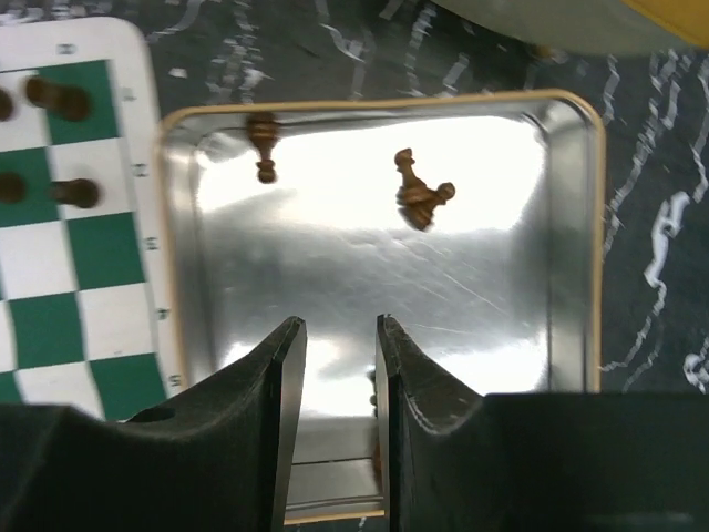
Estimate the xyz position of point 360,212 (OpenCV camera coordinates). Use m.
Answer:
(0.003, -0.028, 0.249)

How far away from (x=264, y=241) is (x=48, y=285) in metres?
0.114

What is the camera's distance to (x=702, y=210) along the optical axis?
10.20 inches

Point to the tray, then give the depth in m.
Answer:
(571,255), 0.234 m

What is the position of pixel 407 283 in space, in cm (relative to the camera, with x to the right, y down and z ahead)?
(2.8, 0.9, 25.4)

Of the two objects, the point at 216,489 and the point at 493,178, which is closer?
the point at 216,489

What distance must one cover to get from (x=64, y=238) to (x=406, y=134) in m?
0.182

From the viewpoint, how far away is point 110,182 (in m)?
0.244

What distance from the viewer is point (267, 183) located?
24.1 centimetres

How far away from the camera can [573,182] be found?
0.223 metres

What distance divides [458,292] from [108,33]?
21.7cm

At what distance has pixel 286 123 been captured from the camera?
0.782ft

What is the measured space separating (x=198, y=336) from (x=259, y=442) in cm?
17.2

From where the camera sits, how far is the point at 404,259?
0.829ft

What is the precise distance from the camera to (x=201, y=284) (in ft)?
0.818

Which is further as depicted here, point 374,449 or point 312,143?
point 374,449

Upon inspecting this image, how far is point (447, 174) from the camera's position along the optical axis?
0.248m
